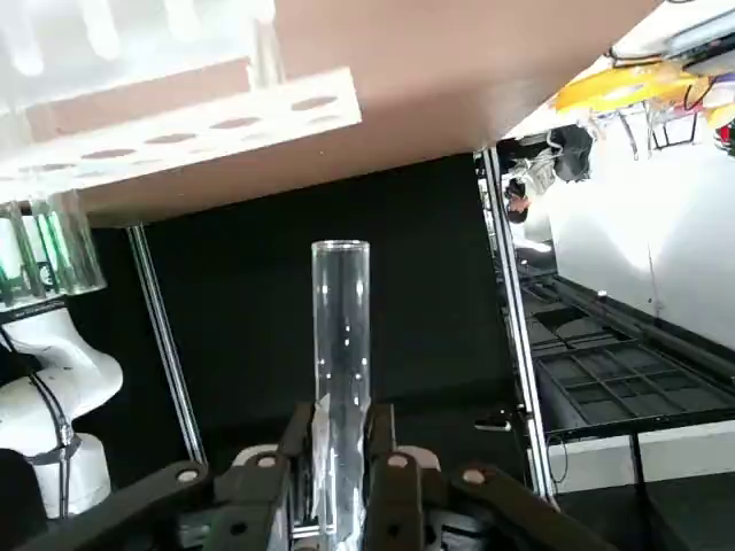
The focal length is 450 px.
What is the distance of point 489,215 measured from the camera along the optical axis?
4.539ft

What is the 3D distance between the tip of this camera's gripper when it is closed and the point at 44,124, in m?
0.17

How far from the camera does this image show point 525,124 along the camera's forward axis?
1.07 metres

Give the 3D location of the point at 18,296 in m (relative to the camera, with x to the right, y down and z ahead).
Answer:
(-0.158, 0.007, 0.198)

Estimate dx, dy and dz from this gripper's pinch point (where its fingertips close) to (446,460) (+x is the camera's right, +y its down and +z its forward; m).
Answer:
(0.263, 0.546, 1.321)

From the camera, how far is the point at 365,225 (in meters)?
1.41

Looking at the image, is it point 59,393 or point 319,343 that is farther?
point 59,393

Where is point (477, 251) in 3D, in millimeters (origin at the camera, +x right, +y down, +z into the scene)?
(337, -93, 1399)

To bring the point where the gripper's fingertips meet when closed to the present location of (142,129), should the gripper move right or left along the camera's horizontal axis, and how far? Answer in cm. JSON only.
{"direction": "left", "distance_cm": 7.9}

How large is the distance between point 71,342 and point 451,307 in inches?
39.92

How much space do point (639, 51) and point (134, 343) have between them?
1.45 m

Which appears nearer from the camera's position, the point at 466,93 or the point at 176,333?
the point at 466,93

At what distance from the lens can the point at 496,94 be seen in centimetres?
66.6

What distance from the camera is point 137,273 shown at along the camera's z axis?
144.7cm

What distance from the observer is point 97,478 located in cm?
85.3

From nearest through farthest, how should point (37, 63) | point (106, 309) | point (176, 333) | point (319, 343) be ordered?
point (319, 343)
point (37, 63)
point (106, 309)
point (176, 333)

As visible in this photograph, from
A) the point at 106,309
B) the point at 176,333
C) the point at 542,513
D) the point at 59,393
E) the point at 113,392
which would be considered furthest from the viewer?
the point at 176,333

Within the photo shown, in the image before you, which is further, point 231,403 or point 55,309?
point 231,403

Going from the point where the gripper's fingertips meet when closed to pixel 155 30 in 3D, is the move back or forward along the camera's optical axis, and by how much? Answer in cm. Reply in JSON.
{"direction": "forward", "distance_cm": 3.5}

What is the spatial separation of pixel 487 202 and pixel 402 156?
371 mm

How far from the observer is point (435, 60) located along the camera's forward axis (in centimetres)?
45.4

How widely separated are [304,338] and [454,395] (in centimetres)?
52.3

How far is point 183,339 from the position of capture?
1488mm

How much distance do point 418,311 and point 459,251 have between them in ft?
0.75

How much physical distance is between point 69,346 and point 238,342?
67.6 centimetres

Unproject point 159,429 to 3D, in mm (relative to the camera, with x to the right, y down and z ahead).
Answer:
(-677, 477, 1424)

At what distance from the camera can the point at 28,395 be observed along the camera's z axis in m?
0.77
